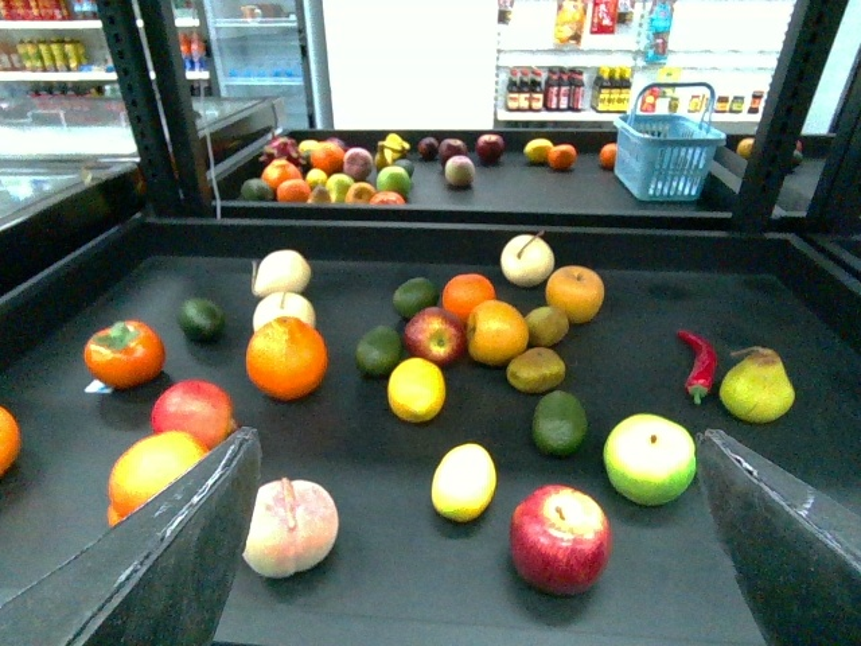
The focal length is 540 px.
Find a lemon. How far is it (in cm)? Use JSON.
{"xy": [464, 483], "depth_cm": 50.5}
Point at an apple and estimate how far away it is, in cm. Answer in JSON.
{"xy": [560, 540], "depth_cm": 41.9}
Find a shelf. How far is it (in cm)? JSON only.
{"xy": [634, 365], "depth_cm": 73.4}
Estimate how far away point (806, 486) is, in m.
0.080
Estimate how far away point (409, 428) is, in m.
0.629
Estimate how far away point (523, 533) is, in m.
0.435
